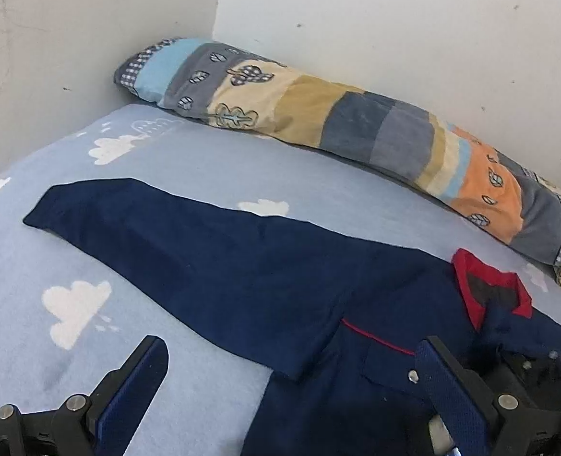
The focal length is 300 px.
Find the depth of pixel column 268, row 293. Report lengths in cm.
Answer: 32.3 cm
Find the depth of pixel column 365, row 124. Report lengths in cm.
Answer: 54.7 cm
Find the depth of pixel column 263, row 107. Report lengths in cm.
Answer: 60.4 cm
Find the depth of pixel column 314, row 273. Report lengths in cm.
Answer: 35.9 cm
